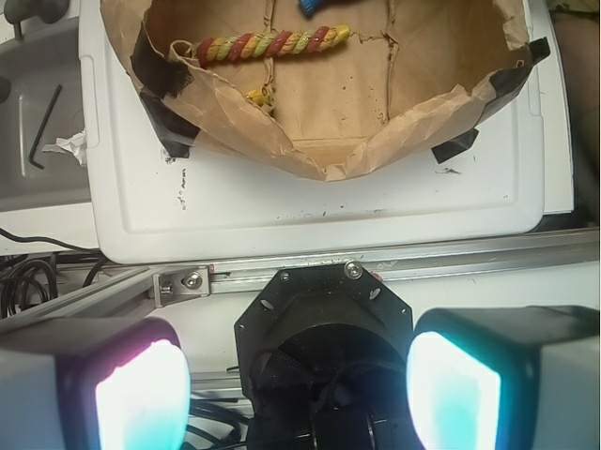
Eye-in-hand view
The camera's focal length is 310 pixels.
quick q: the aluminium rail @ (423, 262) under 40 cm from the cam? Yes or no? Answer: Yes.
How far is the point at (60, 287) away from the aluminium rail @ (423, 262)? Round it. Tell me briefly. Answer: Roughly 37 cm in a straight line.
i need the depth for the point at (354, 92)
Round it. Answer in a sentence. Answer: I'd estimate 26 cm.
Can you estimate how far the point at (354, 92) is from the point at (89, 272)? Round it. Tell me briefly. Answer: Around 31 cm.
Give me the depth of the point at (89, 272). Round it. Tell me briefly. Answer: 31 cm, roughly.
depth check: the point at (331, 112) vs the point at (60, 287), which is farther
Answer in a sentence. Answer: The point at (60, 287) is deeper.
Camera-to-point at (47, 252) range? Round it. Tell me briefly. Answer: Around 32 cm.
